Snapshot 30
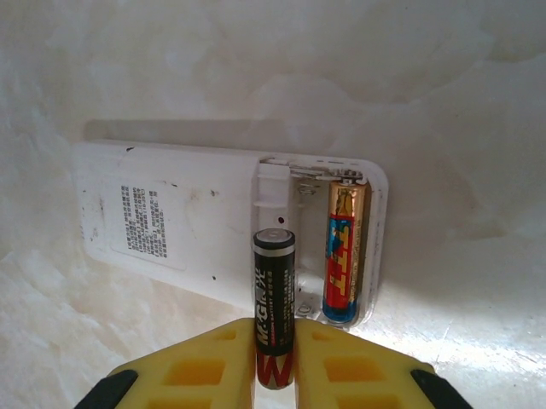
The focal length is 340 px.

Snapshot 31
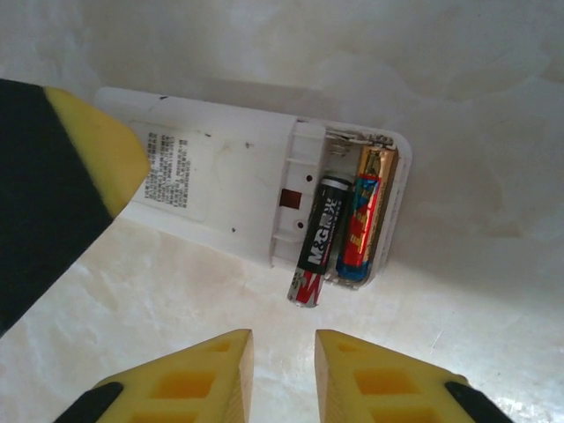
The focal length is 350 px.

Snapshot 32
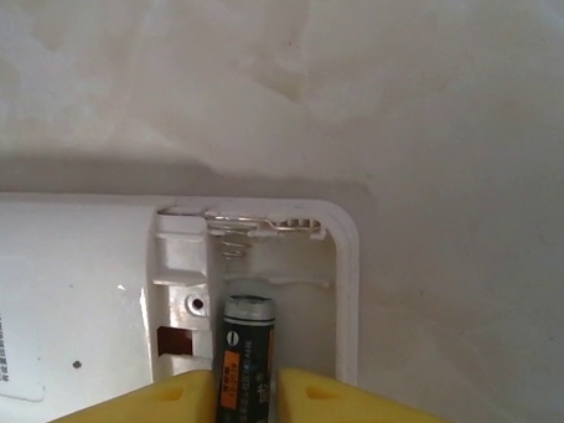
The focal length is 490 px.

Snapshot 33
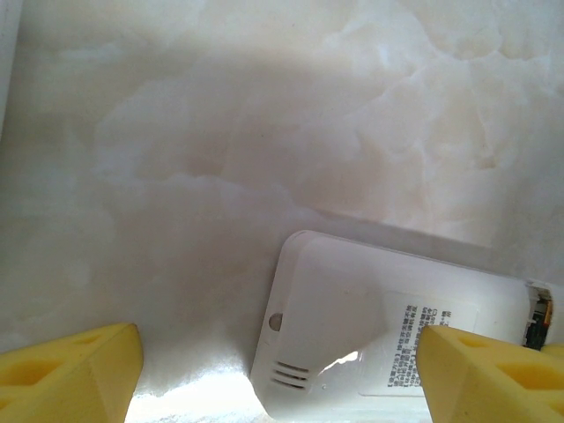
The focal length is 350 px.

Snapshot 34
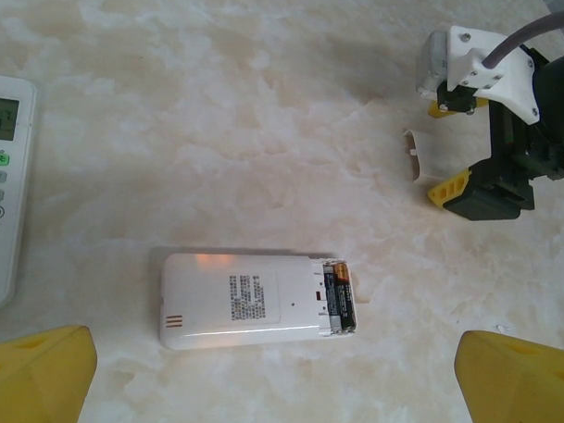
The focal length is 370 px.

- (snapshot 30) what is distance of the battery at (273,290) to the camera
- 80 mm
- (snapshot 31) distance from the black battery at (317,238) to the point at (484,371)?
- 69 mm
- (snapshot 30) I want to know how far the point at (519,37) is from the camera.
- 78 mm
